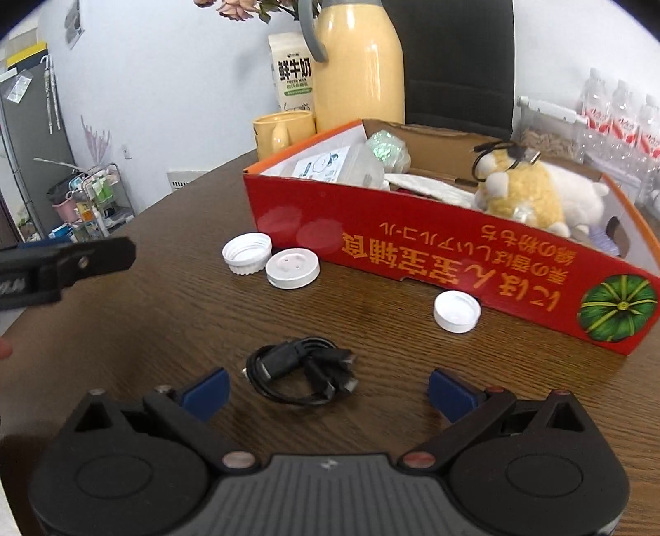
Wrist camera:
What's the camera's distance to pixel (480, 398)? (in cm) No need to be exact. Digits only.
9
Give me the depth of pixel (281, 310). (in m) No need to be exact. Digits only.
0.21
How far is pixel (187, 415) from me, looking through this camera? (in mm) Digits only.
71
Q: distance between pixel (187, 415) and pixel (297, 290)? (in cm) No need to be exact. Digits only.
16
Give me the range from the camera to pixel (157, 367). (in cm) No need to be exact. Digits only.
18
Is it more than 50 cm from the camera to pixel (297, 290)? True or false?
false
